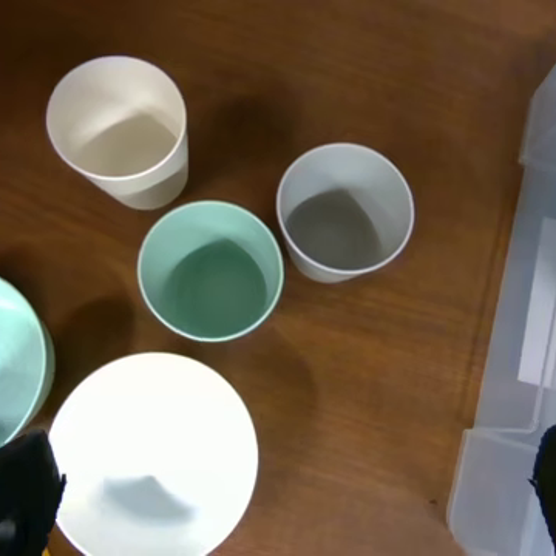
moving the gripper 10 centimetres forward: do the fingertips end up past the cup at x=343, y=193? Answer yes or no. no
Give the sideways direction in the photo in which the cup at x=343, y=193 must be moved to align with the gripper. left
